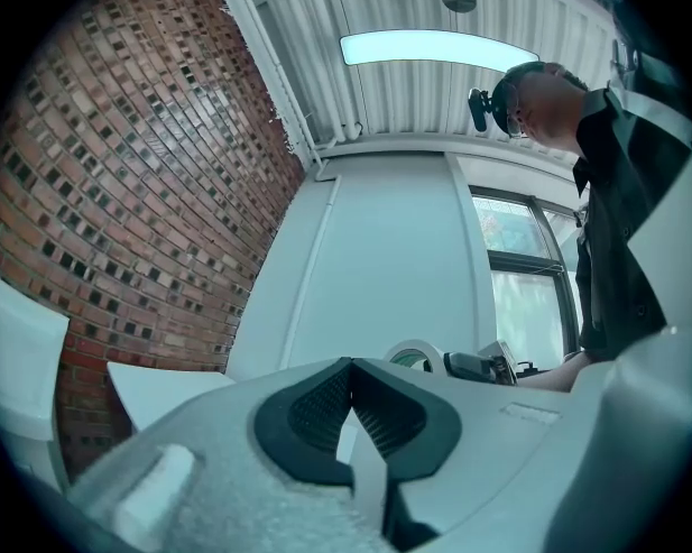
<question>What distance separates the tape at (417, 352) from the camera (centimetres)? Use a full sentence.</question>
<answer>The tape at (417, 352) has a depth from the camera of 22.0 cm.</answer>
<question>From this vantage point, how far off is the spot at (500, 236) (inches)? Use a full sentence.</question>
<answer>Looking through the camera, the spot at (500, 236) is about 43.8 in away.</answer>
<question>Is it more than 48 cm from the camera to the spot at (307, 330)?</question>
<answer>yep</answer>
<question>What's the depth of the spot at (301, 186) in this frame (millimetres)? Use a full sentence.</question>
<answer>The distance from the camera to the spot at (301, 186) is 1412 mm.</answer>
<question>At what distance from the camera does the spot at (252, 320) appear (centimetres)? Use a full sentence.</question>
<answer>The distance between the lens and the spot at (252, 320) is 92.8 cm.</answer>
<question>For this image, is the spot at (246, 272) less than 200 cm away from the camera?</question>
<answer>yep</answer>
